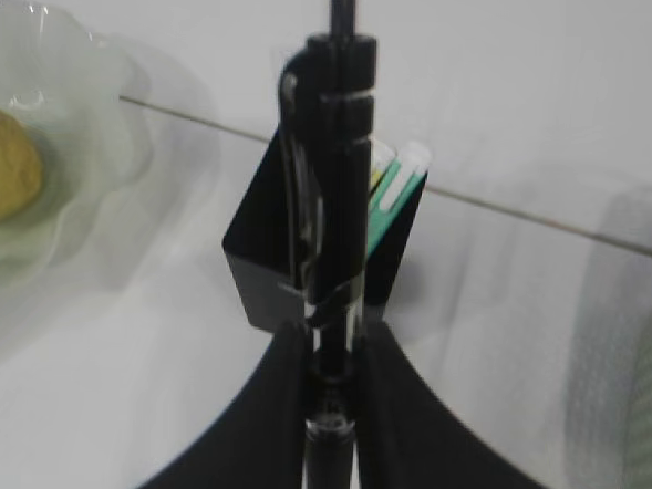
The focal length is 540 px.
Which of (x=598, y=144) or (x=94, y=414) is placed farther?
(x=598, y=144)

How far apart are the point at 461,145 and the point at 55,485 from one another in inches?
12.31

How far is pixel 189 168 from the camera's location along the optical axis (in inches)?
14.48

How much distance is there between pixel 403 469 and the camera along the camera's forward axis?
0.068 meters

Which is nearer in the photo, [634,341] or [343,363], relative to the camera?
[343,363]

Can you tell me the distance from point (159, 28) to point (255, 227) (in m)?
0.267

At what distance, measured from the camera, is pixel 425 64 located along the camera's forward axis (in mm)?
406

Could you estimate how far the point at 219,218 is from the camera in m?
0.351

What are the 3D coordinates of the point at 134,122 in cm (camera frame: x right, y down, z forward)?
(-13.6, -8.7, 38.7)

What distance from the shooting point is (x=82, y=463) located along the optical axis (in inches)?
11.48

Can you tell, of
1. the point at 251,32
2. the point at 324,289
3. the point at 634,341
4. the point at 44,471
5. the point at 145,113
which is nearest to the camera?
the point at 324,289

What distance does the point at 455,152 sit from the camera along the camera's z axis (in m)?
0.370

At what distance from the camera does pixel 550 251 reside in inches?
13.30

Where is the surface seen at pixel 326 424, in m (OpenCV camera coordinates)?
(0.000, 0.036, 0.111)

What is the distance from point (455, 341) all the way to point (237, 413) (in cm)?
25.0

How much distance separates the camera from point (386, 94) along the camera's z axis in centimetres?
39.3

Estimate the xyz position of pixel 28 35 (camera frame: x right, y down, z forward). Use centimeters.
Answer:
(-20.2, -14.2, 36.9)

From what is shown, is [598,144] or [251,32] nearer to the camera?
[598,144]

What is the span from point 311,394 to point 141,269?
258 millimetres

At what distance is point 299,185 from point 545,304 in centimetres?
27.0

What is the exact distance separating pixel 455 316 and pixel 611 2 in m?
0.299

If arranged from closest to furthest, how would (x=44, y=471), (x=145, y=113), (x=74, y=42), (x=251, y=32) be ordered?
(x=44, y=471)
(x=74, y=42)
(x=145, y=113)
(x=251, y=32)

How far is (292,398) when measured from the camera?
8.7 cm
